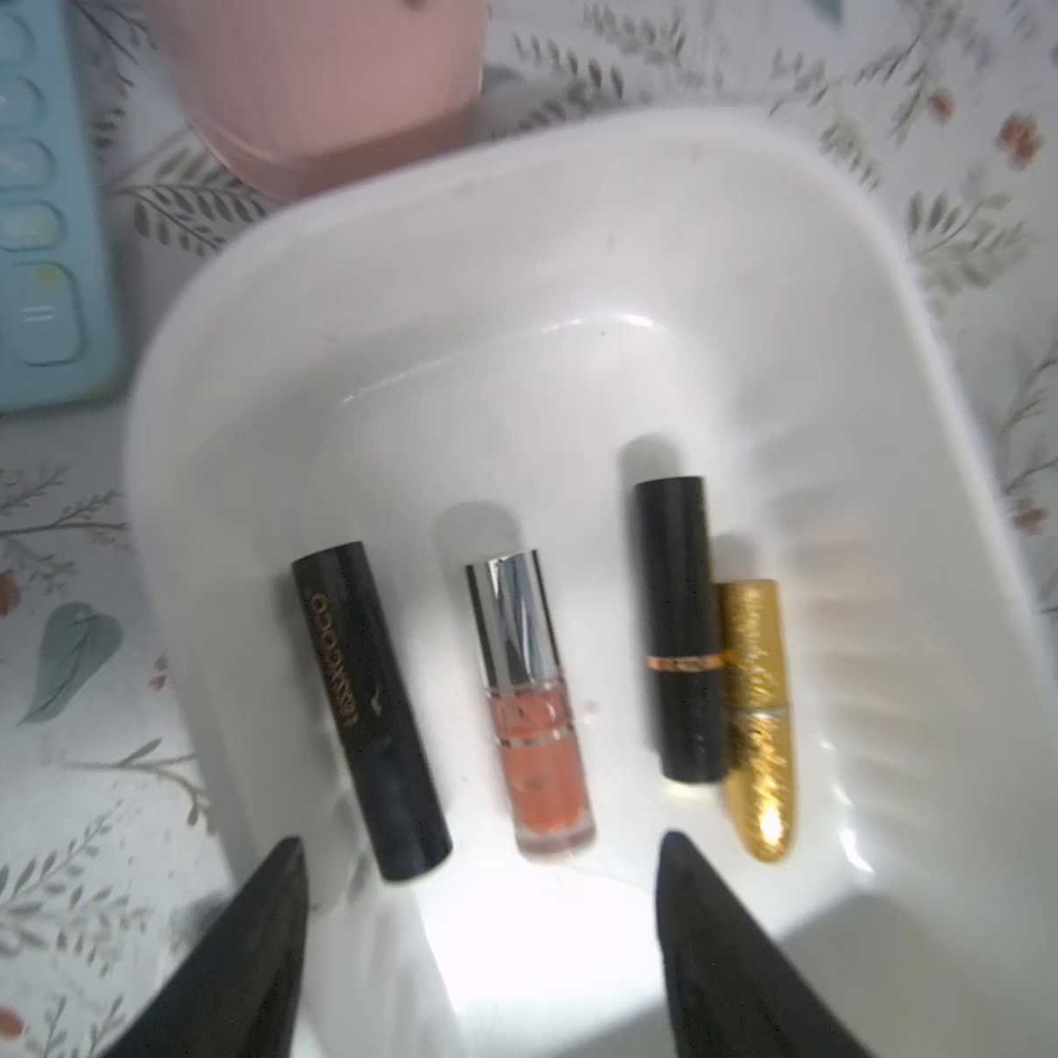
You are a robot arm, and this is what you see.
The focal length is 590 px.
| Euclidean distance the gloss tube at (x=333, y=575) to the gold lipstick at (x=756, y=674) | 11.4 centimeters |
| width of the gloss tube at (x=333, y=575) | 1.8 centimeters |
